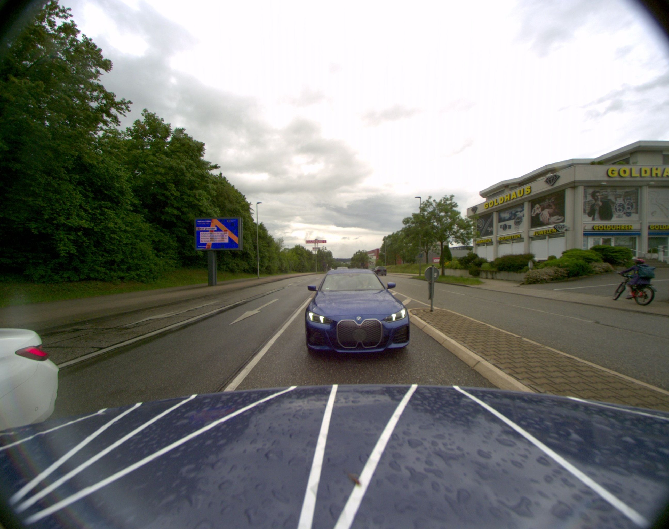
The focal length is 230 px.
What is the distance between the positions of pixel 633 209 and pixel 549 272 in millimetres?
16273

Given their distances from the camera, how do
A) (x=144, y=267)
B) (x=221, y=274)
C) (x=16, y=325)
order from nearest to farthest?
(x=16, y=325) → (x=144, y=267) → (x=221, y=274)

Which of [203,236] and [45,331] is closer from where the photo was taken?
[45,331]

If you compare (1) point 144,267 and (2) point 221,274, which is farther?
(2) point 221,274

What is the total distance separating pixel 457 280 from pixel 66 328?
2303 cm

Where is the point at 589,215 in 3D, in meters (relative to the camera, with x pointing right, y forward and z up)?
(24.51, 22.70, 4.95)

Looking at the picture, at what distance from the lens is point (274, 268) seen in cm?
4991

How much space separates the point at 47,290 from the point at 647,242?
48.1 meters

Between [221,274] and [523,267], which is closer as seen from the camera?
[523,267]

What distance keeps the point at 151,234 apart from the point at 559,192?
38904 mm

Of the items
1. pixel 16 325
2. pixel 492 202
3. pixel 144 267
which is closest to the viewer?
pixel 16 325

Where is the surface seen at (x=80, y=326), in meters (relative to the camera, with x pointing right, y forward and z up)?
(-7.84, 7.23, -1.83)

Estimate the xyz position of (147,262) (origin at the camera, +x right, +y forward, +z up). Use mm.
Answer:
(-14935, 18617, 345)

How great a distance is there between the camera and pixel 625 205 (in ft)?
74.3

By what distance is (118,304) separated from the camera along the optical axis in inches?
430

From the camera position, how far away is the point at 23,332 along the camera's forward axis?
21.4ft

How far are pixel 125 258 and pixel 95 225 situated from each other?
14.9 feet

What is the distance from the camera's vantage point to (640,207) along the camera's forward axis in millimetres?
22579

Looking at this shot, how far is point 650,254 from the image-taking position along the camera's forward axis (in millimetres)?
20146

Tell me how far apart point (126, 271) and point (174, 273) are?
17.8 ft

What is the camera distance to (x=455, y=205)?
22462 millimetres

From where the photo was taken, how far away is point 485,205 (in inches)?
1357

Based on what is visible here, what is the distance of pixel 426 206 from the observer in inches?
973
